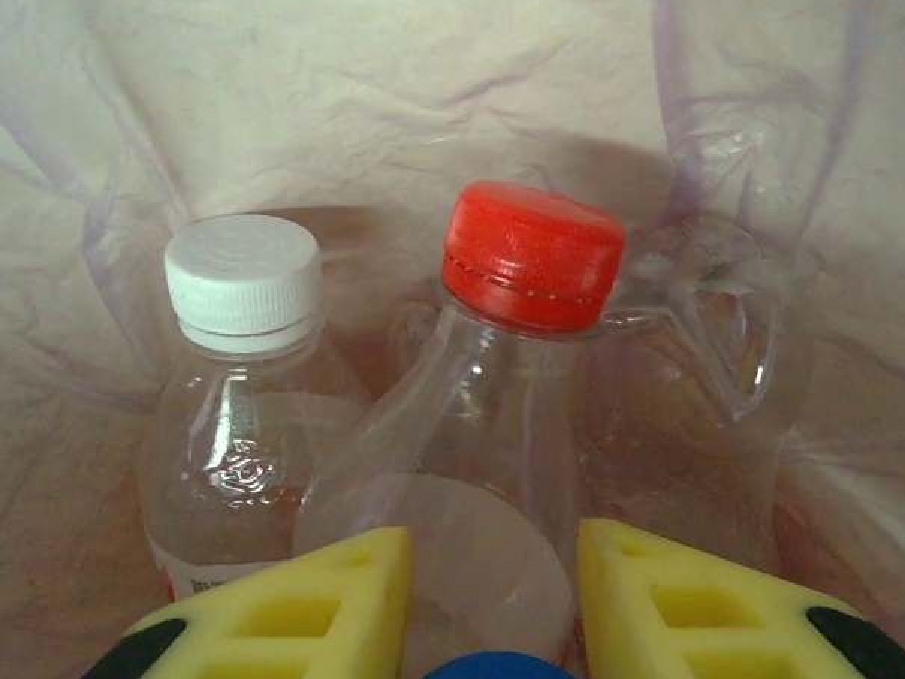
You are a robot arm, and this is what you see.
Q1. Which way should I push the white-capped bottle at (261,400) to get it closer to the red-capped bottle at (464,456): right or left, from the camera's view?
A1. right

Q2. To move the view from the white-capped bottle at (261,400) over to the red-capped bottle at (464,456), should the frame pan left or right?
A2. right

